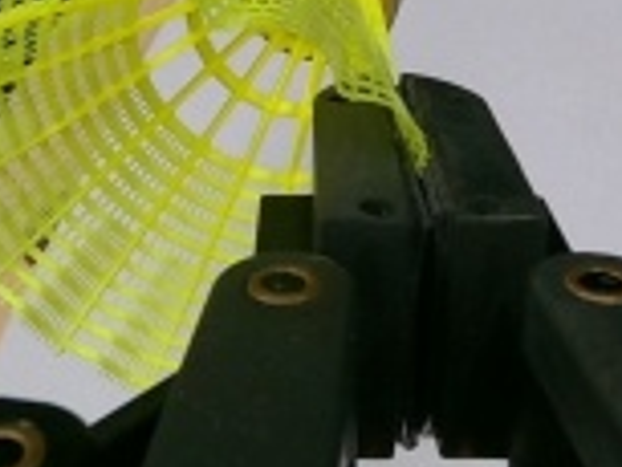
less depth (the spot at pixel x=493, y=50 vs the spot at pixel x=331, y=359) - The spot at pixel x=331, y=359.
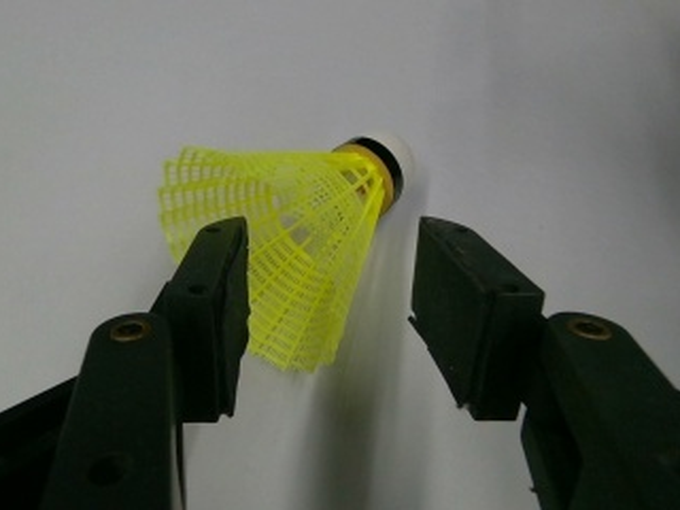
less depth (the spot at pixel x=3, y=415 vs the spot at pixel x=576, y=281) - The spot at pixel x=3, y=415.
